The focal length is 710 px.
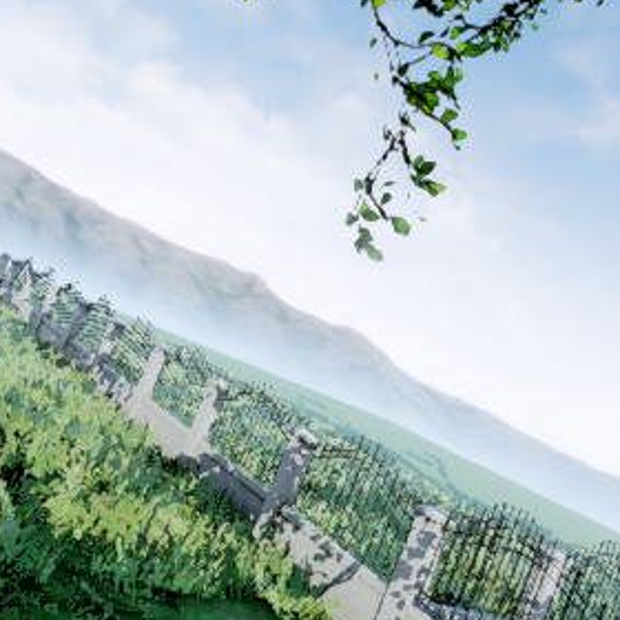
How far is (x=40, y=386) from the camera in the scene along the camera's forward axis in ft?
57.1

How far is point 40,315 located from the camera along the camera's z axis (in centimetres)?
2615

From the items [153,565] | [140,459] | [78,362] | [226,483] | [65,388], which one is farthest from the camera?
[78,362]

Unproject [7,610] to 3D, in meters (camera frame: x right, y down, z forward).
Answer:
(-3.11, 3.03, 7.10)

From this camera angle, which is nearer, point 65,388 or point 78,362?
point 65,388

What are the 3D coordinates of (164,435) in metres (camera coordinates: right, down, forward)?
(-3.66, 2.99, 17.26)

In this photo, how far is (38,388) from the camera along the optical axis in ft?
53.3

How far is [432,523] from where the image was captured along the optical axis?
36.6 ft

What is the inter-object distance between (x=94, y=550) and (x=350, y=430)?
1796 inches

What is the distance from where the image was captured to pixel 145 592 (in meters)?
9.28

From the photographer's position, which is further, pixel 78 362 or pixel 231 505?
pixel 78 362

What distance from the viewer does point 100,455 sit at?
13.8 meters

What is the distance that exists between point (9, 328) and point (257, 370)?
188 feet

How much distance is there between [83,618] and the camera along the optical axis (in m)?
7.25

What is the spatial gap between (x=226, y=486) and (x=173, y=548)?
4931 millimetres

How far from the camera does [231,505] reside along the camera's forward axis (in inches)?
570

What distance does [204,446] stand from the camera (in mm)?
15919

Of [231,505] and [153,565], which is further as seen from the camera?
[231,505]

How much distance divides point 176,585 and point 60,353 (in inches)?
605

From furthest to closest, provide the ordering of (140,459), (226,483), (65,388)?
(65,388), (226,483), (140,459)

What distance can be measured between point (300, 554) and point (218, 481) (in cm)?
278

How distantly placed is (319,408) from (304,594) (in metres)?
52.0

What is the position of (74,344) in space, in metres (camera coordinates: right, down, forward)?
(-8.08, 1.13, 23.12)
